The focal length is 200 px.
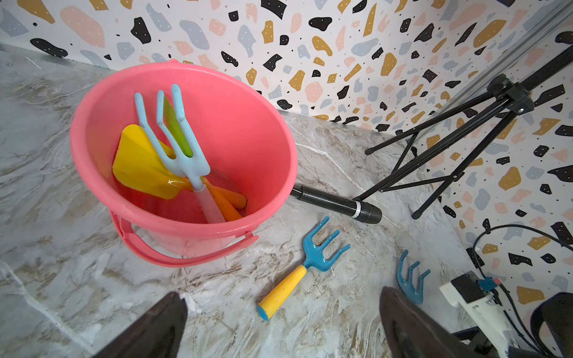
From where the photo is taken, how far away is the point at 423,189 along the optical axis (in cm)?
65.7

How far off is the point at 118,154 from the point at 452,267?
2.435ft

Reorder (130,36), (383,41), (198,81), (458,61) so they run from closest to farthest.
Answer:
1. (198,81)
2. (130,36)
3. (383,41)
4. (458,61)

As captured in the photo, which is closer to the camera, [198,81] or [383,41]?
[198,81]

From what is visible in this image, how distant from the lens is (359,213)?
1.460ft

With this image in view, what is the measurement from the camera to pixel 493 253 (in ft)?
1.957

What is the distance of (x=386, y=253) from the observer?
0.467 m

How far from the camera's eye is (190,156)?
246mm

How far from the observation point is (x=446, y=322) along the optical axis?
438mm

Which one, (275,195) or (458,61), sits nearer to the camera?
(275,195)

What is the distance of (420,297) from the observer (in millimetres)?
439

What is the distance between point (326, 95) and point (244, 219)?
1.687ft

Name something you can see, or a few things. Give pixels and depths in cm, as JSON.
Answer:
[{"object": "light-blue rake", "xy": [189, 166], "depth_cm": 24.9}, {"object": "yellow shovel", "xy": [139, 167], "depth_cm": 23.2}, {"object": "black microphone", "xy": [337, 205], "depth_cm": 44.0}, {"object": "yellow handle", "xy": [297, 272], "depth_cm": 34.7}, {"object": "pink bucket", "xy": [279, 130], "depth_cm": 26.3}]

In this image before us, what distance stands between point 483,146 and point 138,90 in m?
0.592

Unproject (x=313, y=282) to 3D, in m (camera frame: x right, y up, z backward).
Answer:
(0.055, -0.164, -0.365)

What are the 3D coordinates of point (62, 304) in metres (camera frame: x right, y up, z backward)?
(-0.259, -0.129, -0.235)

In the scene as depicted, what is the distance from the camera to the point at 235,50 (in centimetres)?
44.5

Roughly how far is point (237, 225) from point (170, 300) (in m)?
0.090
